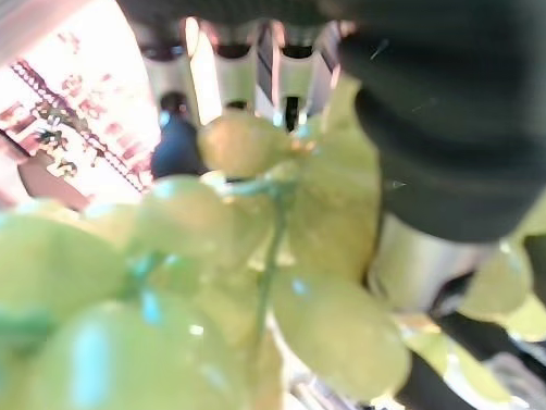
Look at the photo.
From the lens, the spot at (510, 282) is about 9.2 cm away.
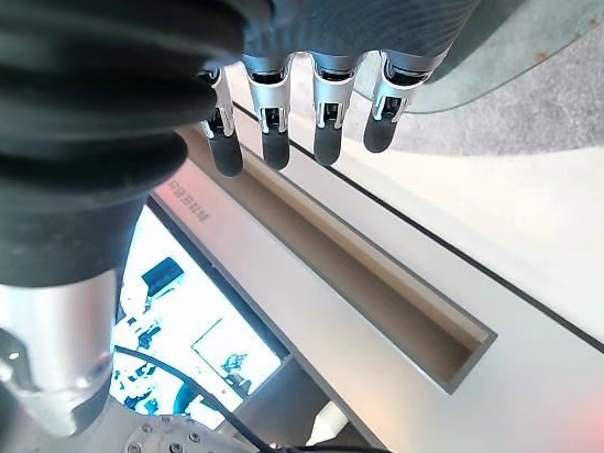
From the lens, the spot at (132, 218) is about 6.2 cm away.
